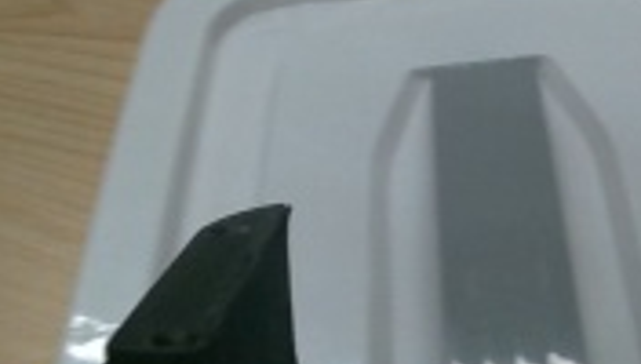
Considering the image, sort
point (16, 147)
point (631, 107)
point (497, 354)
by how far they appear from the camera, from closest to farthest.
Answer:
1. point (497, 354)
2. point (631, 107)
3. point (16, 147)

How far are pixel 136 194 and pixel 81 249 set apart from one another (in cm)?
2.0

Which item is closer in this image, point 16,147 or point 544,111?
point 544,111

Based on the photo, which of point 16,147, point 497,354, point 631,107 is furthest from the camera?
point 16,147

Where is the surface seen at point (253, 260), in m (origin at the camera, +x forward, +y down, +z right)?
(0.086, 0.008, -0.007)

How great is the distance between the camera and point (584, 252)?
0.159 meters

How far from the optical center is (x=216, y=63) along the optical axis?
20.6 centimetres

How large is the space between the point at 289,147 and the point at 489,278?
0.190ft

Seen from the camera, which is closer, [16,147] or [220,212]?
[220,212]

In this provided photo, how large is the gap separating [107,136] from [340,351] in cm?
9.3

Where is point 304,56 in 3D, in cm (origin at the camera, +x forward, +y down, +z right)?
(20.3, -3.1, -0.3)

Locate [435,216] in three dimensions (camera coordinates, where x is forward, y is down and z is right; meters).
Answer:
(0.163, 0.007, 0.024)

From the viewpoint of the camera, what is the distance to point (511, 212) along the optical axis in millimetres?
162

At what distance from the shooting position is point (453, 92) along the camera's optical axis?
0.183m

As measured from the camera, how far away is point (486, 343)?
0.484ft

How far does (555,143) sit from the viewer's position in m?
0.177

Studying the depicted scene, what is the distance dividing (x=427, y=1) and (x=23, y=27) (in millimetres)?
118

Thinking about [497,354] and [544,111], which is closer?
[497,354]

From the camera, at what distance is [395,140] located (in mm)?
178

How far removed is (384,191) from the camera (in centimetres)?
17.0

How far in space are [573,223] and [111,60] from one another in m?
0.133

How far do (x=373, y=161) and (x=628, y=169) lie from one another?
5.7cm

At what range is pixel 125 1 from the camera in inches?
9.53
